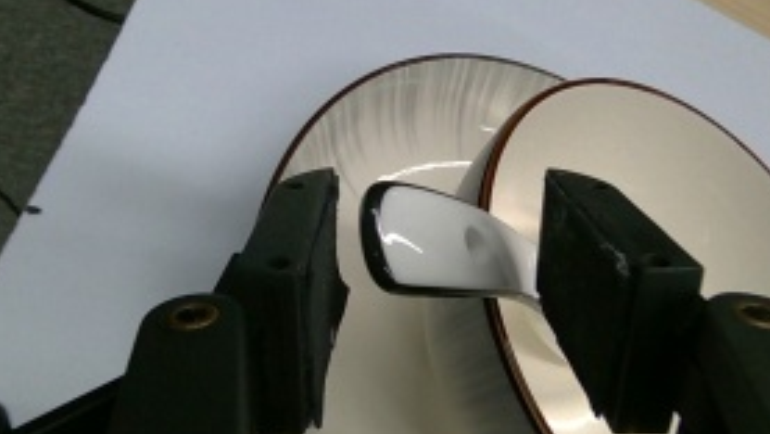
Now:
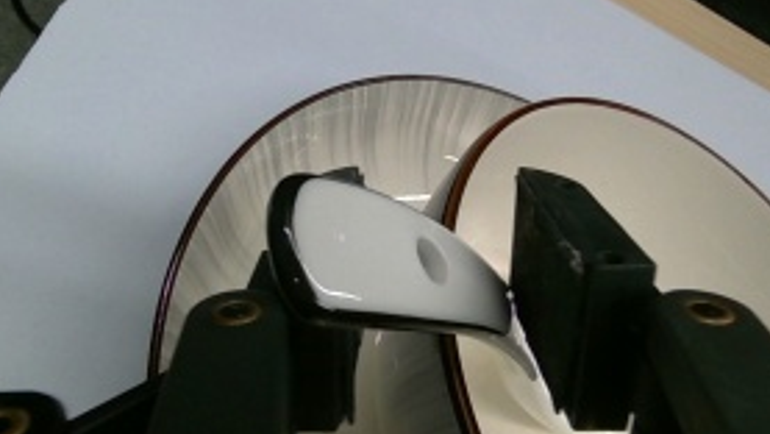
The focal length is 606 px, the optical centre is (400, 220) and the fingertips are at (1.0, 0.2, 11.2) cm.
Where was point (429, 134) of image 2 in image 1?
[462, 107]
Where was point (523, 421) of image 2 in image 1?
[549, 358]
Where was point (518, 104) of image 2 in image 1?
[545, 79]
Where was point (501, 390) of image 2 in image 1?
[532, 335]
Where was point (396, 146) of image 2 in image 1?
[433, 118]
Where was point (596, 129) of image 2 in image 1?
[613, 106]
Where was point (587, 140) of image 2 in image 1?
[606, 115]
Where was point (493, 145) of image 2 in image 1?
[522, 124]
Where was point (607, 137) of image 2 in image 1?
[623, 113]
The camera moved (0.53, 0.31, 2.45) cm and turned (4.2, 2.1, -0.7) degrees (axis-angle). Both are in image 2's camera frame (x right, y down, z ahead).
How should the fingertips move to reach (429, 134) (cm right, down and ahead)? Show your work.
Same point in image 1: (462, 107)
Lens distortion: small
With the camera's turn undone = (462, 107) rotated by (-4.2, -2.1, 0.7) degrees = (440, 153)
Shift in y = 153 - 134 = 19 px
Pixels from centre = 153 - 220 = -67 px
Depth = (focal length * move down - pixels from centre * move ahead) / shift = (606 * 0.31 - (-67) * 2.45) / 19 = (187.86 - (-164.15)) / 19 = 352.01 / 19 = 18.5 cm
Right of the camera = (x - centre x) * depth / focal length = (429 - 400) * 18.5 / 606 = 0.9 cm
Down from the camera = (y - centre y) * depth / focal length = (134 - 220) * 18.5 / 606 = -2.6 cm
From the fingertips = (right, down, depth) - fingertips = (0.9, -2.6, 18.5) - (1.0, 0.2, 11.2) = (-0.1, -2.8, 7.3) cm
Between the fingers? no
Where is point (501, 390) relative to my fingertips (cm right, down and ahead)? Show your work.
Same point in image 1: (532, 335)
Lens distortion: small
With the camera's turn undone = (532, 335) rotated by (-4.2, -2.1, 0.7) degrees = (509, 382)
Shift in x = 509 - 501 = 8 px, too small to triangulate
Depth ≈ 16.4 cm
Right of the camera = (x - centre x) * depth / focal length = (501 - 400) * 16.4 / 606 = 2.7 cm
Down from the camera = (y - centre y) * depth / focal length = (390 - 220) * 16.4 / 606 = 4.6 cm
From the fingertips = (right, down, depth) - fingertips = (2.7, 4.6, 16.4) - (1.0, 0.2, 11.2) = (1.7, 4.4, 5.2) cm
Between the fingers? no
